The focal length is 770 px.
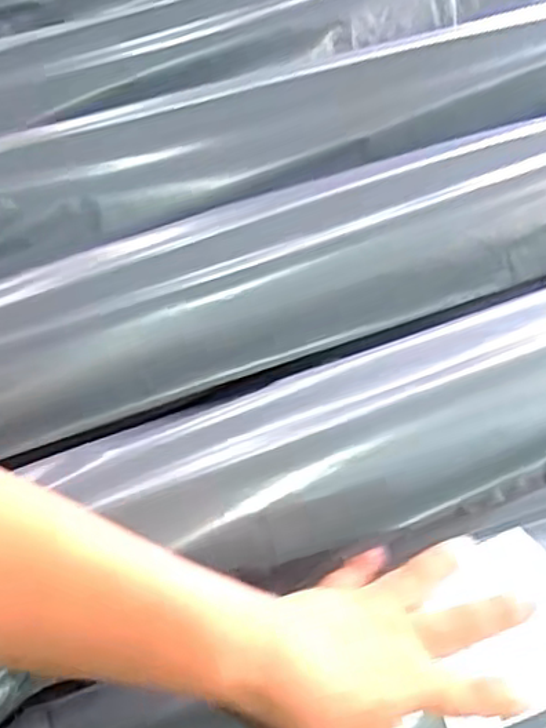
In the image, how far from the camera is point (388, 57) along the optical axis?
2.333 ft

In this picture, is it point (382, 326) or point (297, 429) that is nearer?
point (297, 429)

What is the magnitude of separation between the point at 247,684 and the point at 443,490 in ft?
0.703

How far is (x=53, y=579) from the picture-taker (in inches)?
12.93

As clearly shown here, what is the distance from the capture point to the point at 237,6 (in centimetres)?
78.5

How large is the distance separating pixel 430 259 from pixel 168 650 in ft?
1.264

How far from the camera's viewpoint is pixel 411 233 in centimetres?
61.1

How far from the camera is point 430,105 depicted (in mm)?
715

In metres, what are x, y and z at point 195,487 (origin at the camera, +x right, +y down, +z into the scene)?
(-0.048, 0.075, 0.452)

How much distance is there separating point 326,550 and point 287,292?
0.198m

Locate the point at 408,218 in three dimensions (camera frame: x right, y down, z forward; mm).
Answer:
(97, -105, 613)

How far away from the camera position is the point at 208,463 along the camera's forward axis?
0.463 m

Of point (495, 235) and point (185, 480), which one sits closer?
point (185, 480)

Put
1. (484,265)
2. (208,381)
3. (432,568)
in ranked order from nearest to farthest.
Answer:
(432,568)
(208,381)
(484,265)

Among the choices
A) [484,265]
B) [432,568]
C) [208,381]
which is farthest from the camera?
[484,265]

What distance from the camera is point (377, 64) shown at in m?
0.704

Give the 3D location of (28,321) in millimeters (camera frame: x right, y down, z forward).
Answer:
(-175, -29, 531)

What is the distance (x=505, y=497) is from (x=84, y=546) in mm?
287

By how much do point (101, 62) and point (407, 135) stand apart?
11.34 inches

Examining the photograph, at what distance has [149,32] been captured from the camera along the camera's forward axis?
766 mm

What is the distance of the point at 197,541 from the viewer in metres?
0.446

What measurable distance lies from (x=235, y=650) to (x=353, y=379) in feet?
0.712
